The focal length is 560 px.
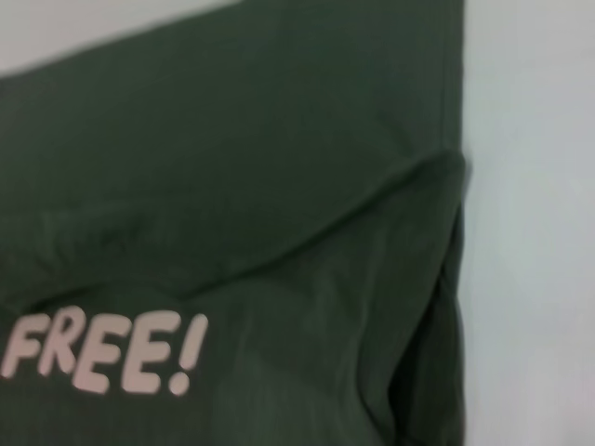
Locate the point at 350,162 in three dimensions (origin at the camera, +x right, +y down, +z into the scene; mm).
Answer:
(32, -42, 375)

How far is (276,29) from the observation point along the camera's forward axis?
475mm

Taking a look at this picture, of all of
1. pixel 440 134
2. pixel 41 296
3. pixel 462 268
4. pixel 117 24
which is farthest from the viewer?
pixel 117 24

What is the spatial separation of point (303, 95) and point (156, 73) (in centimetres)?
16.9

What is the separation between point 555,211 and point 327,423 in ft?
0.548

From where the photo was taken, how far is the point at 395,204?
0.345 metres

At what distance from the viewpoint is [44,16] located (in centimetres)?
67.4

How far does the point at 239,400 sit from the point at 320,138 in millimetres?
183

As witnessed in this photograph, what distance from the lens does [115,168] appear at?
1.571 feet

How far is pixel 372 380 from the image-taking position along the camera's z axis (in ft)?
0.989

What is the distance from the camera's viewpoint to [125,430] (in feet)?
1.164

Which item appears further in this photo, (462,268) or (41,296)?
(41,296)

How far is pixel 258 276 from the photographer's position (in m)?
0.364

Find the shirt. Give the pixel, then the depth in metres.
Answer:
(233, 186), 0.410 metres

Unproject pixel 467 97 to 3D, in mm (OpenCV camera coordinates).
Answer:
(106, -82, 365)

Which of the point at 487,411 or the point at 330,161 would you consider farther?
the point at 330,161

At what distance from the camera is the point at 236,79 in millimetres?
466

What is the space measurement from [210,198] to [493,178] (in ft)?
0.650
